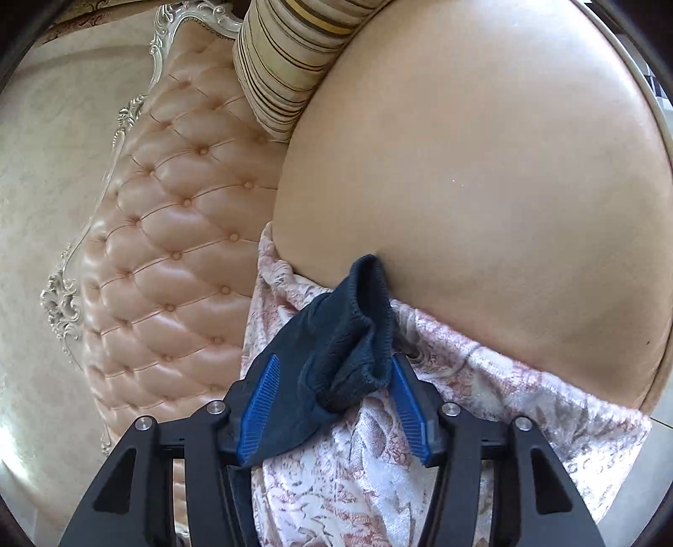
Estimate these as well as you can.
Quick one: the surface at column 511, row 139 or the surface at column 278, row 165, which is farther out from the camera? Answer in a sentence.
The surface at column 278, row 165, it's more distant.
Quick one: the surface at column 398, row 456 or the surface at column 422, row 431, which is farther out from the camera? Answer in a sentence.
The surface at column 398, row 456, it's more distant.
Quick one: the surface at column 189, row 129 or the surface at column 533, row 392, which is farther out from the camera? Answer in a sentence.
The surface at column 189, row 129, it's more distant.
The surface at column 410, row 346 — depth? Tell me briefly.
Estimated at 4.8 in.
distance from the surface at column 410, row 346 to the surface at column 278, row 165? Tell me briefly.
Looks like 22.5 in.
